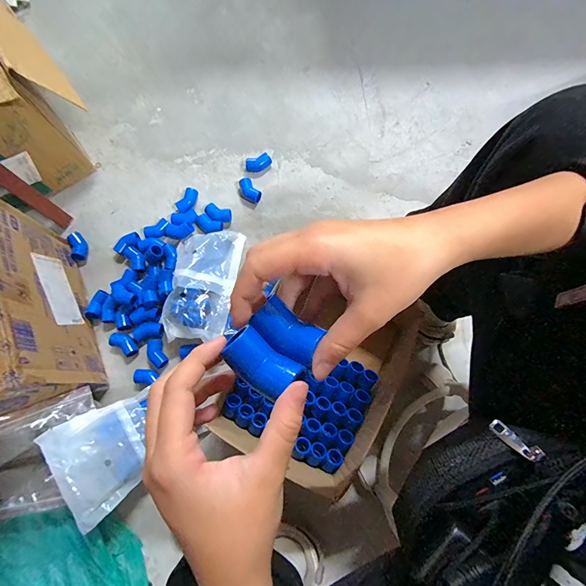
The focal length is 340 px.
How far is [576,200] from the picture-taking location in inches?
7.16

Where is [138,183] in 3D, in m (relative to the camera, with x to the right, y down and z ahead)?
(-0.329, -0.234, 0.719)

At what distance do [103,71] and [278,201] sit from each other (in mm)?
510

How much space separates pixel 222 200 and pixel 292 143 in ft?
0.659

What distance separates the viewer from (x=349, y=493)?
559 mm

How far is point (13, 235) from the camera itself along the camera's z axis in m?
0.521

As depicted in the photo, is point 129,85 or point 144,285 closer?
point 144,285

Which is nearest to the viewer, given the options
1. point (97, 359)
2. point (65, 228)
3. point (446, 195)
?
point (446, 195)

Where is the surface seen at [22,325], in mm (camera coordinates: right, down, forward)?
(-372, 45, 464)

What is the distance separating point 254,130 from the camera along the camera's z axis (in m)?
0.740

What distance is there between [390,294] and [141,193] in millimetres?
685

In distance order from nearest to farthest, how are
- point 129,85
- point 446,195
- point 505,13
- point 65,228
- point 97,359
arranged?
1. point 446,195
2. point 97,359
3. point 65,228
4. point 129,85
5. point 505,13

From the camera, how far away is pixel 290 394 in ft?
0.590

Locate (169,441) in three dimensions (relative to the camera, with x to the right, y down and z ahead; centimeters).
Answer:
(-6.0, 7.1, 16.3)

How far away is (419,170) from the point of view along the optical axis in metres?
0.715

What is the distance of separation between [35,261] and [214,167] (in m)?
0.375

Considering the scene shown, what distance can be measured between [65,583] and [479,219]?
65.9 centimetres

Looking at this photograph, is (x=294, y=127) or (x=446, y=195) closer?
(x=446, y=195)

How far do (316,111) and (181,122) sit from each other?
0.997ft

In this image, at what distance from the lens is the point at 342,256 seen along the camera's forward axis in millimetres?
177

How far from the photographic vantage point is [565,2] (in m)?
0.843

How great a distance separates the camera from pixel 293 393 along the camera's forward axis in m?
0.180
